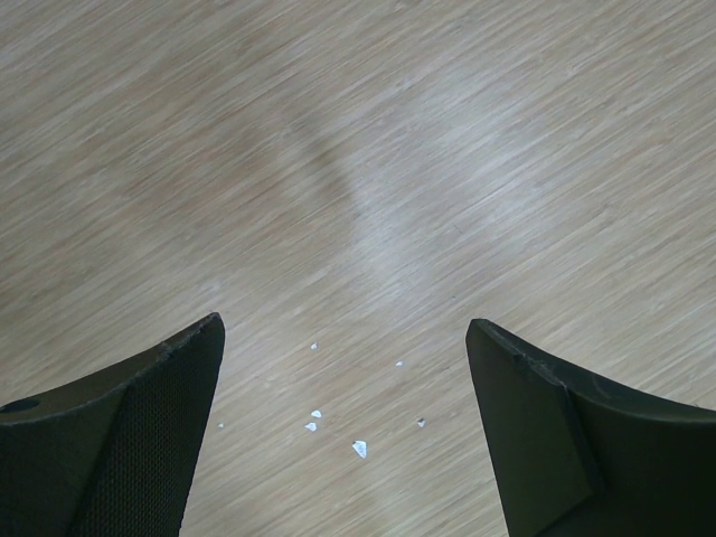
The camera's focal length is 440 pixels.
Depth to the surface at <118, 166>, please. Give it in centimeters. Just the number.

22.8

Between the surface at <490, 380> and the surface at <666, 473>, what's the distance? Give it in centimeters. Just the number.

6.9

Compare the surface at <490, 380> with the surface at <497, 262>: which one is closer to the camera?

surface at <490, 380>

Tell me the distance between the camera and the surface at <441, 422>. Give it in centimeters. Just the number.

31.9

Now determine: the surface at <9, 302> or the surface at <666, 473>, which is farther from the camera?

surface at <9, 302>

What's the z-distance of the surface at <115, 407> from the camera? Give it in centimeters. Just the number.

8.0

